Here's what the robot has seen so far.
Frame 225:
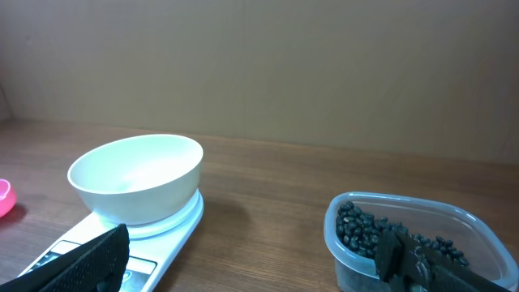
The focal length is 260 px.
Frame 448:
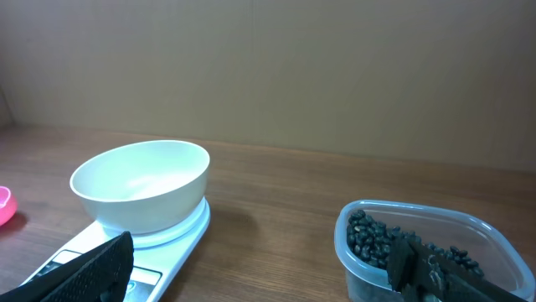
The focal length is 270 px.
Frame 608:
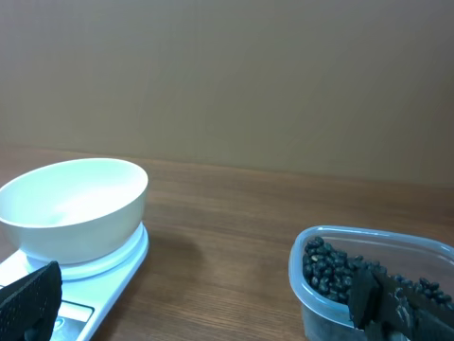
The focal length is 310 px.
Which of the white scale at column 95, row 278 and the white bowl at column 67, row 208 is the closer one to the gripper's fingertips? The white scale
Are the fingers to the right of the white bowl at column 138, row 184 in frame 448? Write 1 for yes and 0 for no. 1
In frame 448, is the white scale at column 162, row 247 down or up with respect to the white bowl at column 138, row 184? Down
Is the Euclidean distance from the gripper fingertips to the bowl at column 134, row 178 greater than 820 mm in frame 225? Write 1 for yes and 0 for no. 0
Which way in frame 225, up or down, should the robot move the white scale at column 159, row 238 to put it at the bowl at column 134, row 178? Up
